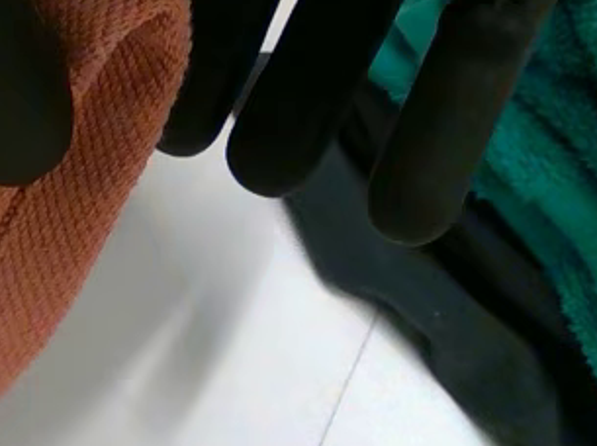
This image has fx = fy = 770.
**The surface at 206,294 vs the surface at 545,400: is the first one farther from the camera? True or false?**
false

**Not the pixel distance, the real one: how far is the surface at 298,427 from the surface at 545,400? Measure in centimeters. Leave out the unit.**
9.9

**From the camera, how far is the surface at 59,253? Measure in centimeters. Leave out the unit.**
11.3

**What depth would a depth sensor at the camera report for the surface at 298,427? Measure in centimeters. Leave out the unit.**
21.0

**Can you see whether the surface at 149,362 or the surface at 492,223 is farther from the camera?**
surface at 492,223

